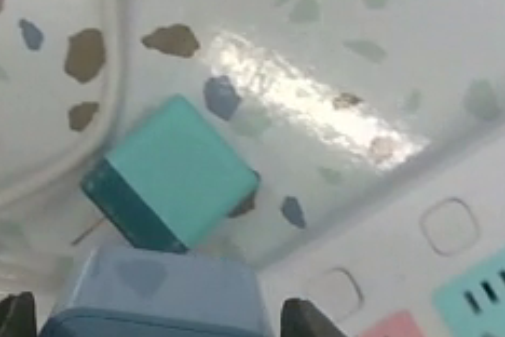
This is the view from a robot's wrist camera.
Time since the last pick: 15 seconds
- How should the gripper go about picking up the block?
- Grip two opposite sides gently.
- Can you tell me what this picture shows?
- A teal block rests on a shiny, speckled terrazzo-style surface, with a pale blue object in front of it at the bottom and part of a white panel with pink and teal pieces at the lower right.
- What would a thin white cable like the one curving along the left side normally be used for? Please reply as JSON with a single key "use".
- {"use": "carrying electrical power or data between devices"}
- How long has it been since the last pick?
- 15 seconds
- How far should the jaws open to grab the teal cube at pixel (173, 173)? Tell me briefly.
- 0.044 m
